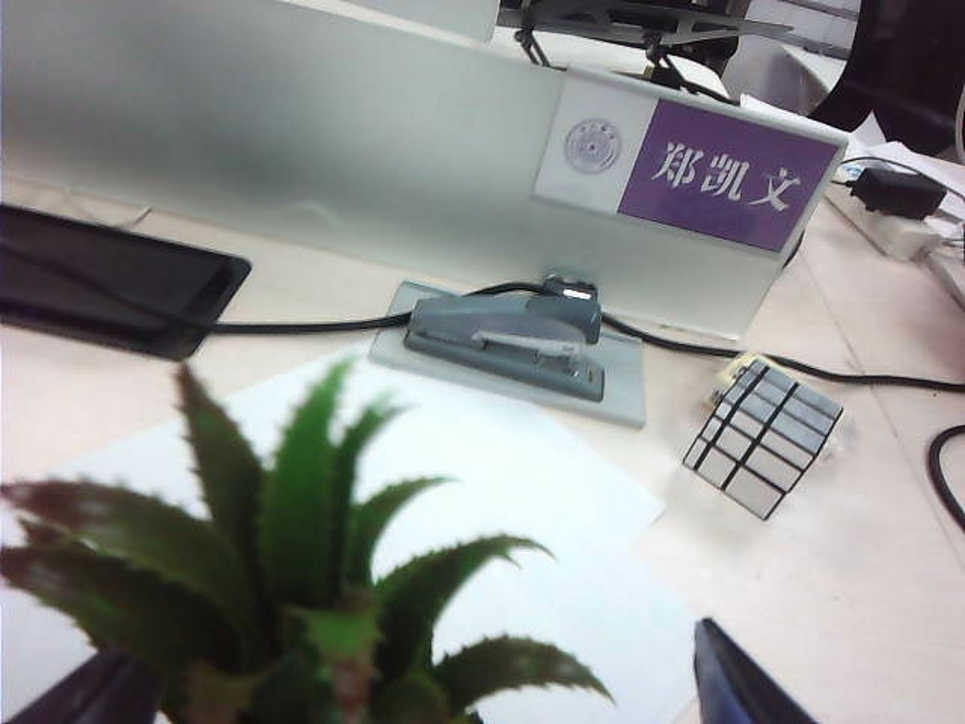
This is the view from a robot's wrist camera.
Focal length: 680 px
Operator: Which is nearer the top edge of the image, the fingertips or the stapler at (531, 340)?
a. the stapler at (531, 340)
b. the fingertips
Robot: a. the stapler at (531, 340)
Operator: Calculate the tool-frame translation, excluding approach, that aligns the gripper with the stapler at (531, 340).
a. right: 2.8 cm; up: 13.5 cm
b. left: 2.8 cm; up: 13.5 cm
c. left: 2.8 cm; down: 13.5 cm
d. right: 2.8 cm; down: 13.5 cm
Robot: d. right: 2.8 cm; down: 13.5 cm
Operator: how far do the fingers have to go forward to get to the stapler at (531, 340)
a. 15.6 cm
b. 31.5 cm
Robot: b. 31.5 cm
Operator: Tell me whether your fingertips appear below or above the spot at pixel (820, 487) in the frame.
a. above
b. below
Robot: b. below
